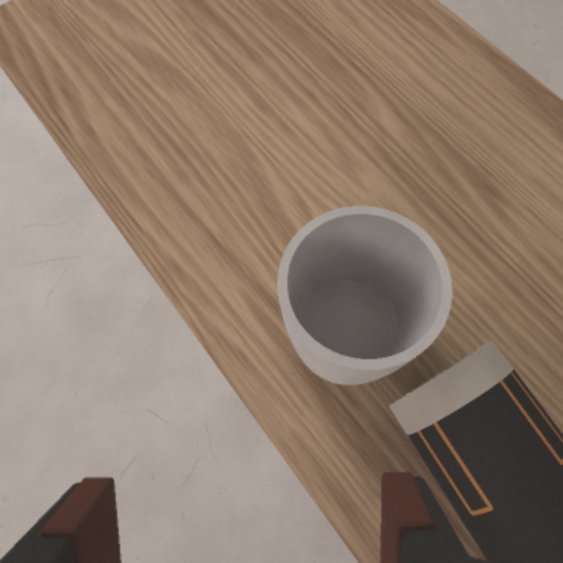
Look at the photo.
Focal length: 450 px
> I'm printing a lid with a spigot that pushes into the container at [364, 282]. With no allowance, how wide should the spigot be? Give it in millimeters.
Approx. 63 millimetres.
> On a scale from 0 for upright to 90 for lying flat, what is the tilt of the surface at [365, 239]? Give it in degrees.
Approx. 2°.
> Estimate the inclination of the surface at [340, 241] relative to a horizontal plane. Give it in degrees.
Approx. 88°.
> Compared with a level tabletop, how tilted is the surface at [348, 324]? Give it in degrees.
Approx. 0°.
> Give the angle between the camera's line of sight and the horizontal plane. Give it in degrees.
Approx. 69°.
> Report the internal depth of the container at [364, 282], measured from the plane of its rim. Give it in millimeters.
Approx. 69 millimetres.
